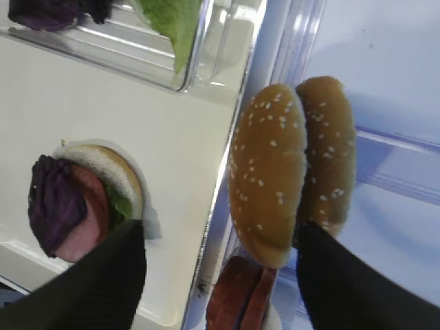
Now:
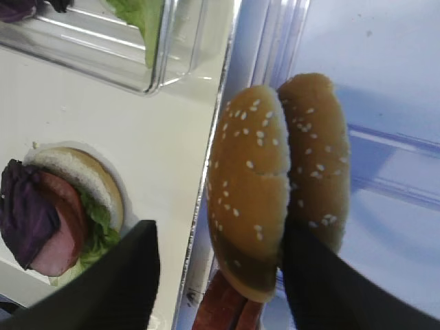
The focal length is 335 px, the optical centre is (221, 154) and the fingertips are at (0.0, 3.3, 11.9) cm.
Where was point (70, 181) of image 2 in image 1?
[97, 175]
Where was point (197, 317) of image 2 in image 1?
[212, 299]
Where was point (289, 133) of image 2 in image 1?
[306, 119]
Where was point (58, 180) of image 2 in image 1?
[87, 173]
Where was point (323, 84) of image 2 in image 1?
[333, 84]
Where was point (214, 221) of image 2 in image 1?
[238, 195]
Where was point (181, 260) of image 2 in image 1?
[197, 248]
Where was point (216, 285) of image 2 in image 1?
[230, 267]
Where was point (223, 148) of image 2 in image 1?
[249, 133]
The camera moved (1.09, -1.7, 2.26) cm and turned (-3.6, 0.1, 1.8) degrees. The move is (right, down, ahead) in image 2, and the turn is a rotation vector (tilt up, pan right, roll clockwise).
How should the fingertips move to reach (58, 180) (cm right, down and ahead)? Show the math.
Match in image 1: (87, 173)
Lens distortion: small
With the camera's turn undone = (87, 173) rotated by (3.6, -0.1, -1.8) degrees = (87, 156)
Disparity in x = 87 - 58 = 29 px
Pixels from centre = 87 - 221 = -134 px
Depth = (focal length · move right - pixels from centre · move ahead) / disparity = (335 · 1.09 - (-134) · 2.26) / 29 = (365.15 - (-302.84)) / 29 = 667.99 / 29 = 23.0 cm
Right of the camera = (x - centre x) · depth / focal length = (58 - 221) · 23.0 / 335 = -11.2 cm
Down from the camera = (y - centre y) · depth / focal length = (180 - 154) · 23.0 / 335 = 1.8 cm
From the fingertips = (right, down, depth) - fingertips = (-11.2, 1.8, 23.0) - (0.0, 3.3, 11.9) = (-11.2, -1.5, 11.1) cm
If I closed now, would that point be between the fingertips? no
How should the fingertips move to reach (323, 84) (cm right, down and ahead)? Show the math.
Match in image 1: (333, 84)
Lens distortion: small
With the camera's turn undone = (333, 84) rotated by (3.6, -0.1, -1.8) degrees = (331, 58)
Disparity in y = 58 - 84 = -26 px
Pixels from centre = 58 - 154 = -96 px
Depth = (focal length · move down - pixels from centre · move ahead) / disparity = (335 · (-1.7) - (-96) · 2.26) / (-26) = (-569.5 - (-216.96)) / (-26) = -352.54 / (-26) = 13.6 cm
Right of the camera = (x - centre x) · depth / focal length = (323 - 221) · 13.6 / 335 = 4.1 cm
Down from the camera = (y - centre y) · depth / focal length = (84 - 154) · 13.6 / 335 = -2.8 cm
From the fingertips = (right, down, depth) - fingertips = (4.1, -2.8, 13.6) - (0.0, 3.3, 11.9) = (4.1, -6.1, 1.7) cm
If I closed now, would that point be between the fingertips? no
